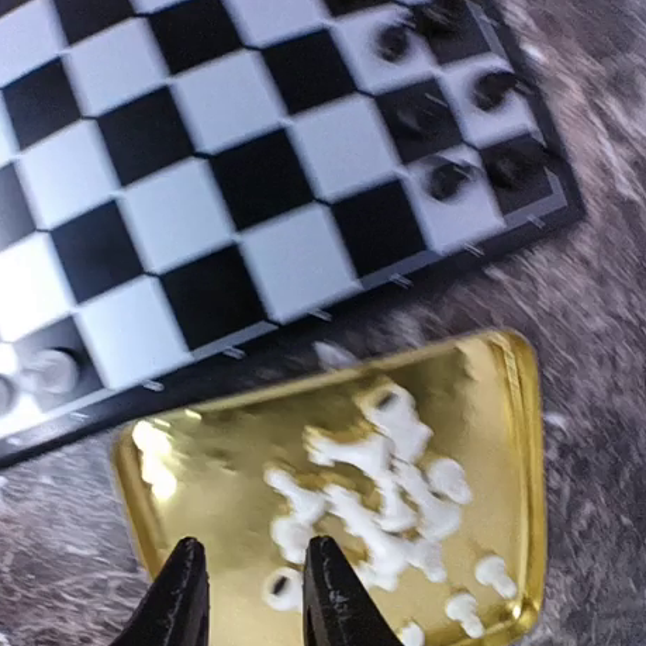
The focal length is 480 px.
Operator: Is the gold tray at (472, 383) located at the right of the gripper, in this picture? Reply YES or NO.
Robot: YES
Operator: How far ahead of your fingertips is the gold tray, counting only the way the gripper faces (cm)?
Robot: 9.3cm
